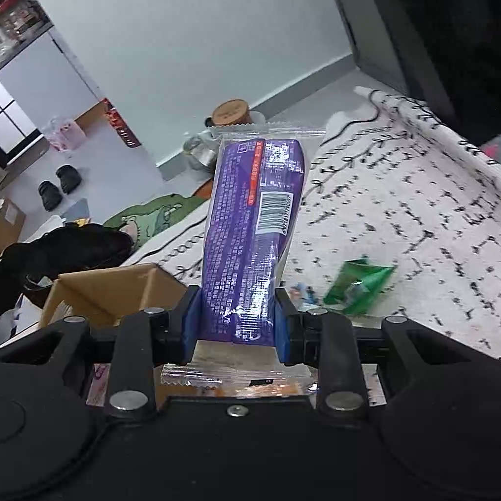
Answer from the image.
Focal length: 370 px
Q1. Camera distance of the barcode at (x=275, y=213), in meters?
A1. 0.141 m

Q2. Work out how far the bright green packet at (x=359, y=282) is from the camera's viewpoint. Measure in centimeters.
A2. 25.6 cm

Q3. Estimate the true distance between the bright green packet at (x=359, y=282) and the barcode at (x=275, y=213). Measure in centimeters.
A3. 14.7 cm

